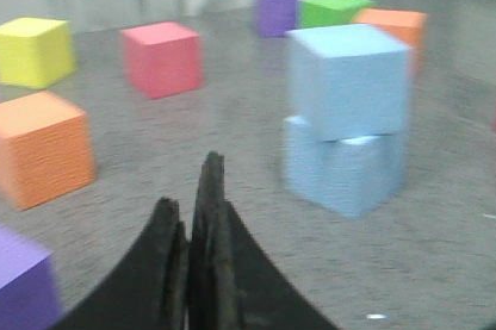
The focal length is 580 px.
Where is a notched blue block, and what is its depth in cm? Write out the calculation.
Position in the image: (348, 69)
Endpoints: (288, 83), (409, 80)
Span in pixels = √((409 − 288)² + (83 − 80)²) = 121 px
Real span ≈ 8.1 cm
Distance = focal length × real span ÷ span in pixels = 580 × 8.1 ÷ 121 = 38.8 cm
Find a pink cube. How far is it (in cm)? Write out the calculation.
Position in the image: (163, 51)
Endpoints: (125, 65), (201, 54)
Span in pixels = √((201 − 125)² + (65 − 54)²) = 77 px
Real span ≈ 8.4 cm
Distance = focal length × real span ÷ span in pixels = 580 × 8.4 ÷ 77 = 63.3 cm
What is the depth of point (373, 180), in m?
0.404
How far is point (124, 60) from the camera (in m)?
0.716
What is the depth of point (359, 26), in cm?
41.5
